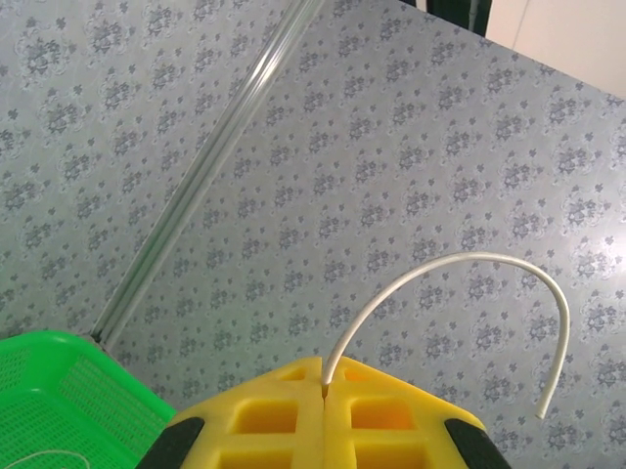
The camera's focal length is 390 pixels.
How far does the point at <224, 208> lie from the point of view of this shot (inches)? 32.5 in.
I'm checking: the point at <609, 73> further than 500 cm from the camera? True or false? False.
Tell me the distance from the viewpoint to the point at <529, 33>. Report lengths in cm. 235.3 cm.
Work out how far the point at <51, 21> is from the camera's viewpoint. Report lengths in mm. 461 mm.
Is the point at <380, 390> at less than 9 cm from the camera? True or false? True.
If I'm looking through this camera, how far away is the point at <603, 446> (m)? 0.600 m.
